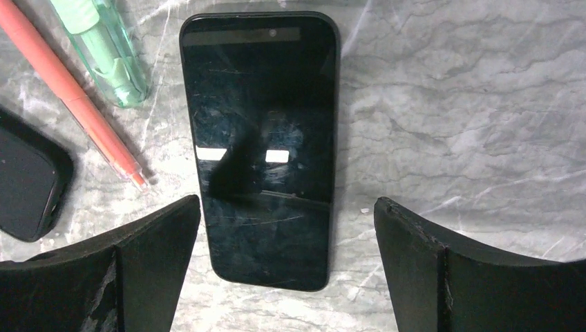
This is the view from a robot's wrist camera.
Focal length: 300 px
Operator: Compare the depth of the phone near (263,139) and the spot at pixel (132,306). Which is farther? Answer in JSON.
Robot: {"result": "phone near (263,139)"}
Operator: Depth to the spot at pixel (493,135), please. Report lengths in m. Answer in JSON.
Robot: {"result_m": 0.136}
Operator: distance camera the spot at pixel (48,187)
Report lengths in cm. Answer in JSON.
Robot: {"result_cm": 17.1}
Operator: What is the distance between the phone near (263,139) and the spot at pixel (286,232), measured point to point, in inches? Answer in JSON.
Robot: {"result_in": 2.1}
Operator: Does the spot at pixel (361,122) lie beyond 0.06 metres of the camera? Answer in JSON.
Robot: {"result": true}
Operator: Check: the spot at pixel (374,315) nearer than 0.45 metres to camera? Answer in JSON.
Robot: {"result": true}
